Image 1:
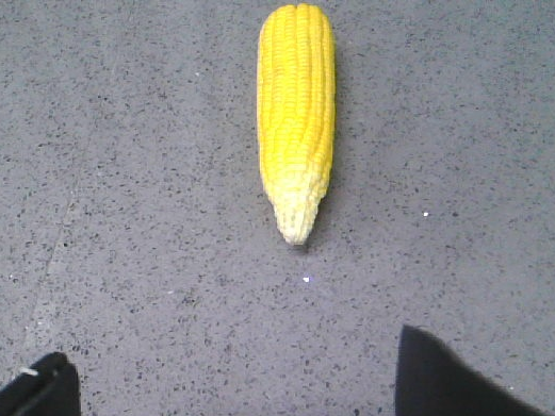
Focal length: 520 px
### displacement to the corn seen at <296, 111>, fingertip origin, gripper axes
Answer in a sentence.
You'd move 1.3 inches to the right, 1.4 inches up and 8.5 inches forward.

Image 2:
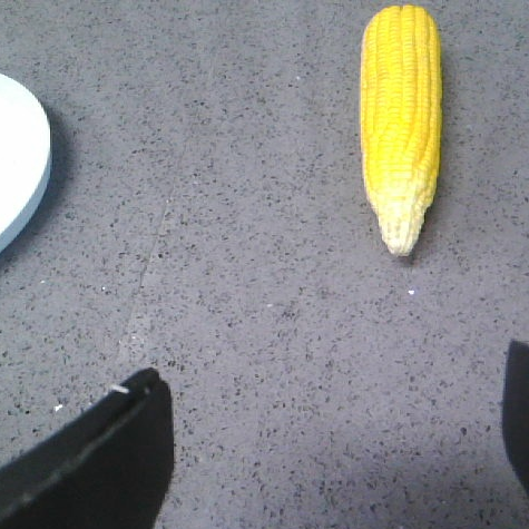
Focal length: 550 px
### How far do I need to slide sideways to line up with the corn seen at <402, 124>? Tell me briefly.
For the corn seen at <402, 124>: 1.4 inches to the right.

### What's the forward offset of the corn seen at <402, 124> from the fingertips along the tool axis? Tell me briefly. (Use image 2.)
Around 8.3 inches forward.

